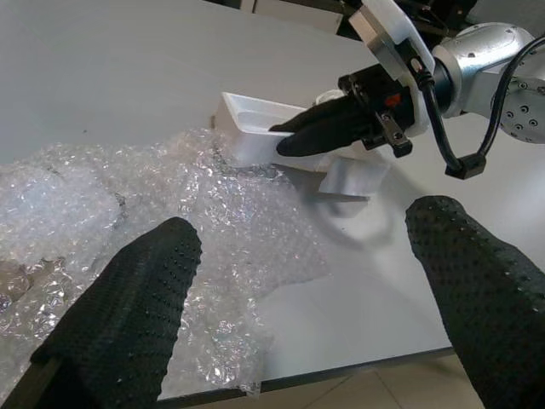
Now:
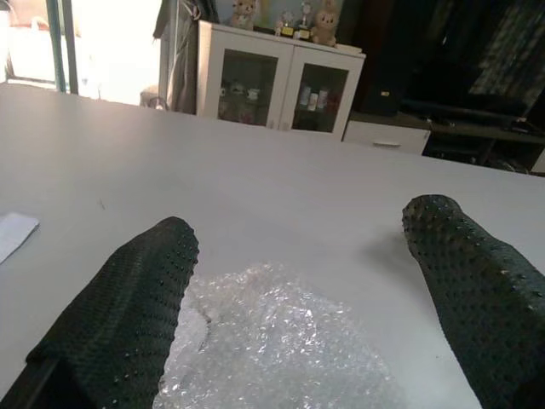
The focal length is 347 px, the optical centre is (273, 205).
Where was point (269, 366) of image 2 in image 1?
hidden
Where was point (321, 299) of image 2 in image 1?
[245, 170]
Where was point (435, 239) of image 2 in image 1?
on the gripper
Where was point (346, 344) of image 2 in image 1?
[275, 213]
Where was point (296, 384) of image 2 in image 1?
[225, 255]
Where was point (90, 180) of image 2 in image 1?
out of view
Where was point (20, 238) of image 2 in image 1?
out of view
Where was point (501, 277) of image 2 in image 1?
on the gripper
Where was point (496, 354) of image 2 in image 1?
on the gripper
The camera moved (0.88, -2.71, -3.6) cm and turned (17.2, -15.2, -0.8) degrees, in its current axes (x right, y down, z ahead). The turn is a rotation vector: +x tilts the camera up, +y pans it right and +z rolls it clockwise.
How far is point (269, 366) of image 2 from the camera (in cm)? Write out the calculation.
Match in image 1: hidden, so can't triangulate
Depth ≈ 23.0 cm
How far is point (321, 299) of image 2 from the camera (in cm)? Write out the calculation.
Match in image 1: (245, 170)
Lens distortion: small
Without the rotation = (245, 170) rotated by (-17.2, 15.2, 0.8) degrees = (339, 276)
Shift in y = 276 - 299 = -23 px
Pixels from centre = 276 - 205 = 71 px
Depth = (focal length · move down - pixels from centre · move ahead) / shift = (347 · (-2.71) - 71 · (-3.6)) / (-23) = (-940.37 - (-255.6)) / (-23) = -684.77 / (-23) = 29.8 cm
